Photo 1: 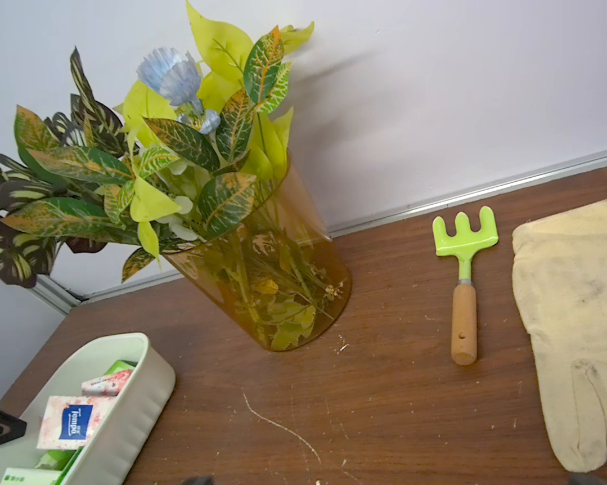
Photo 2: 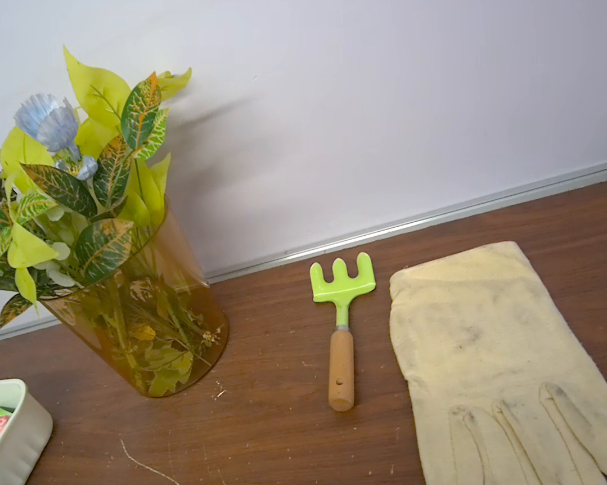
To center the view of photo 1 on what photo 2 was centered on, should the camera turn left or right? Right
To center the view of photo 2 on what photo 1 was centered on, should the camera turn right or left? Left
